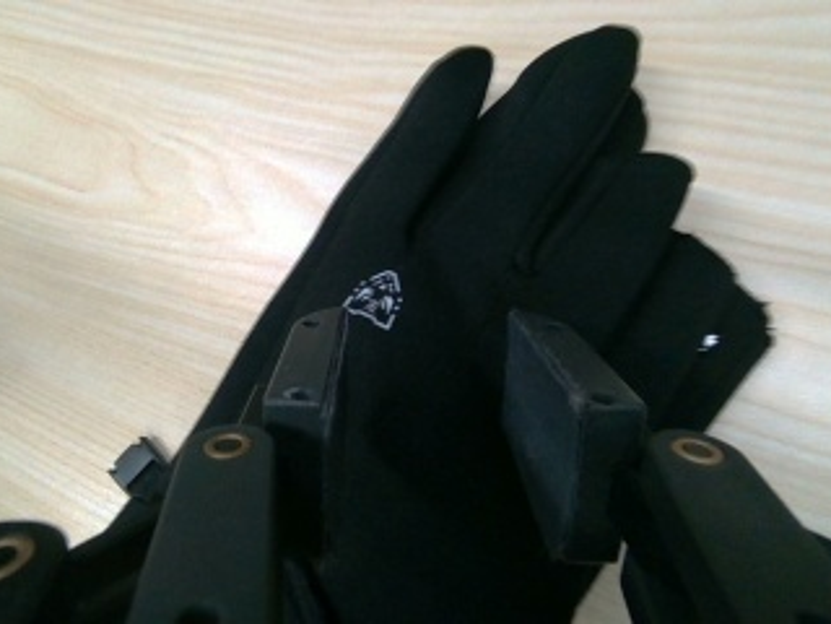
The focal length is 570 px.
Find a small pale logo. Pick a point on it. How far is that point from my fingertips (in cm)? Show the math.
Where the fingertips would meet: at (415, 345), depth ≈ 11.2 cm
Small pale logo: at (372, 302), depth ≈ 13.2 cm
Ahead = object depth − fingertip depth = 13.2 − 11.2 = 2.0 cm
Right of the fingertips ≈ -0.8 cm
Down from the fingertips ≈ -0.9 cm
Straight-line distance = √(ahead² + right² + down²) = √(2.0² + (-0.8)² + (-0.9)²) = 2.3 cm
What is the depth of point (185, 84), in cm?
21.5
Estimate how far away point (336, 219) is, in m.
0.162
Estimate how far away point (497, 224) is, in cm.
13.6
